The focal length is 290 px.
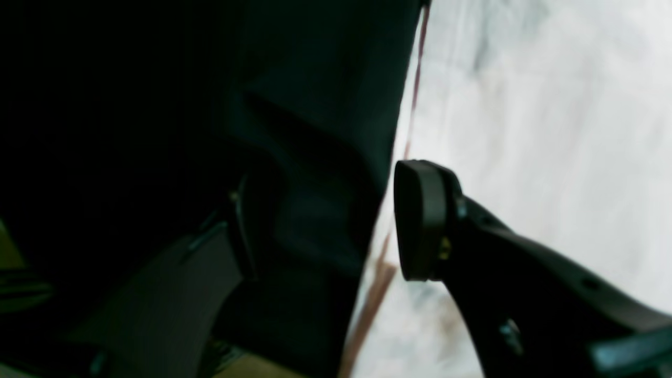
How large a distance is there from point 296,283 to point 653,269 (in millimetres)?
220

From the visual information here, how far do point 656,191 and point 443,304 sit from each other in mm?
145

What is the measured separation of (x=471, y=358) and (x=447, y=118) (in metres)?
0.155

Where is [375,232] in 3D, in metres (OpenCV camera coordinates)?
(0.023, 0.028, 0.193)

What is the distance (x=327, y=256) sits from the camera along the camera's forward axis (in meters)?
0.199

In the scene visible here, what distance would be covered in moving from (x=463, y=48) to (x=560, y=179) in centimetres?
10.9

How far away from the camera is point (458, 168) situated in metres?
0.191

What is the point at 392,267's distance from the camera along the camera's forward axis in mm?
189

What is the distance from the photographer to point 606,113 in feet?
0.587

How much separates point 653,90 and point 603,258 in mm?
111

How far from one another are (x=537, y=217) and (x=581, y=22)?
0.446 ft

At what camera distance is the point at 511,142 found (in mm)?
187

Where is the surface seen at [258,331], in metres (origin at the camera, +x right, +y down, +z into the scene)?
(-0.062, 0.103, 0.211)

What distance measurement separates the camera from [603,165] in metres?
0.175

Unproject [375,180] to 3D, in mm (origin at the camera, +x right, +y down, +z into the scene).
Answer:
(23, -8, 194)

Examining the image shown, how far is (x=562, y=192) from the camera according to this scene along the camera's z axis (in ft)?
0.582

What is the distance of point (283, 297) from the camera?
20.7 cm

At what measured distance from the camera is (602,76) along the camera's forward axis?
182 millimetres
